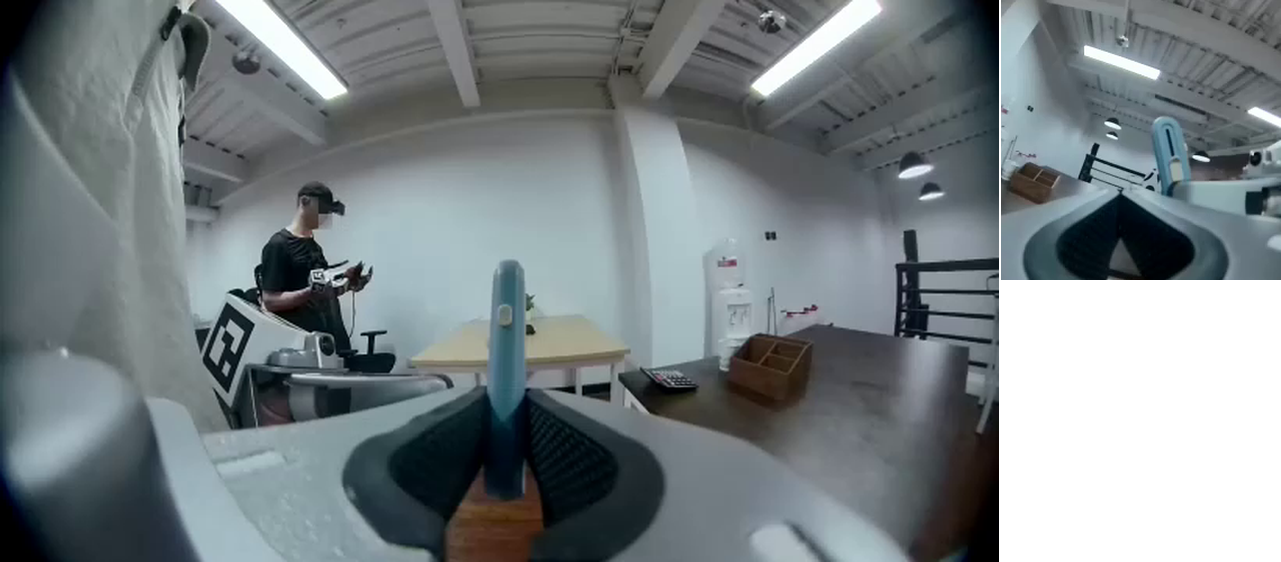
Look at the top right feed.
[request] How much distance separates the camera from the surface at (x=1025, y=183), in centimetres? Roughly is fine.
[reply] 65
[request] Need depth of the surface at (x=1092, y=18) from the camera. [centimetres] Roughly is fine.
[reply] 205
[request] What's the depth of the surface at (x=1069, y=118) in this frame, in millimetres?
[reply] 4432
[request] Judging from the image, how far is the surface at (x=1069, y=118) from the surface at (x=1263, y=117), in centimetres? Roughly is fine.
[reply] 442
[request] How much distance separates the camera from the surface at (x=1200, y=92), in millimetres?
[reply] 3320
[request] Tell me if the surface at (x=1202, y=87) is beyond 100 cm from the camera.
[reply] Yes.
